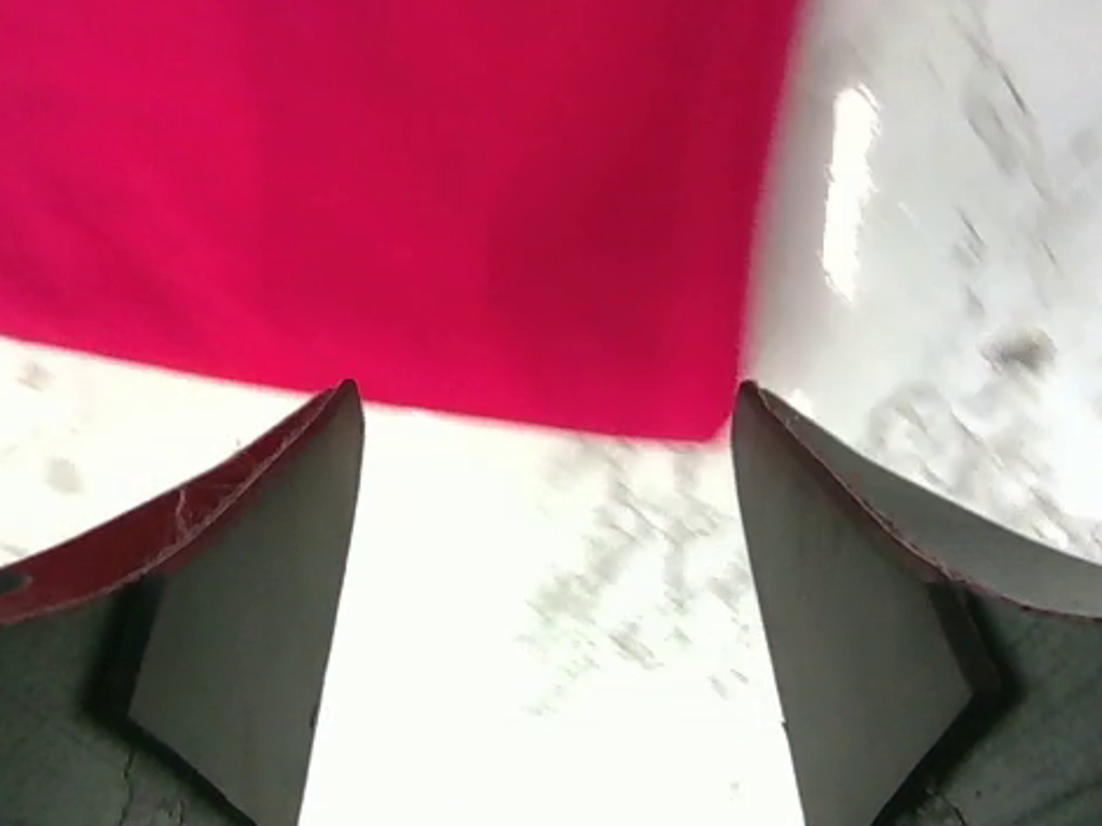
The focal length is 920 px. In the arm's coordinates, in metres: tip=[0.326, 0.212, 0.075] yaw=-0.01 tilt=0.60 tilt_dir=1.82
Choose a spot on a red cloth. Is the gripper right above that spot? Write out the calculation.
Red cloth: at (305, 57)
Spot straight below the gripper: (589, 315)
Gap right in the image ≈ -0.063 m
Gap up in the image ≈ 0.054 m
Image right, in the arm's axes = (cos(yaw), sin(yaw)) = (cos(-0.01), sin(-0.01)) = (1.000, -0.010)
Image up, in the arm's axes = (-sin(yaw), cos(yaw)) = (0.010, 1.000)
Move = gap right * image right + gap up * image up = -0.063 * (1.000, -0.010) + 0.054 * (0.010, 1.000) = (-0.062, 0.055) m
Target = tip + move = (0.326, 0.212) + (-0.062, 0.055) = (0.264, 0.267) m
Length of the move = sqrt((-0.062)^2 + 0.055^2) = 0.083 m
Lined up (within 0.02 m)? 0.083 >= 0.02, so no
